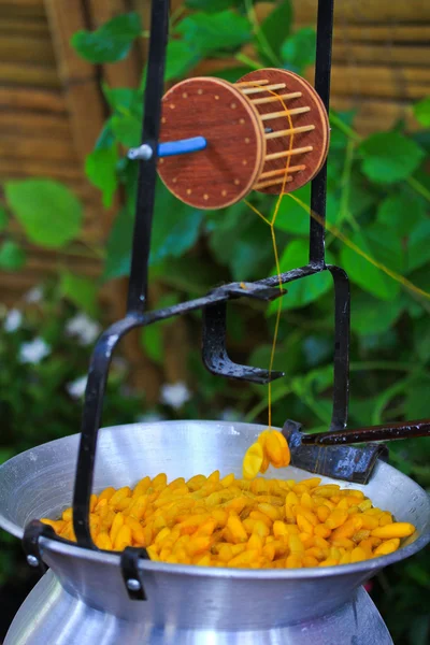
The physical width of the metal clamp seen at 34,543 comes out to three centimetres.
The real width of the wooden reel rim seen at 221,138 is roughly eleven centimetres.
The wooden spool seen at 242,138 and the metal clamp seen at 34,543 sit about thirty-nine centimetres from each other.
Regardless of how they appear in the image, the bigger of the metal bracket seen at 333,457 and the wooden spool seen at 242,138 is the wooden spool.
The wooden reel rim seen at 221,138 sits one hundred sixteen centimetres from the camera.
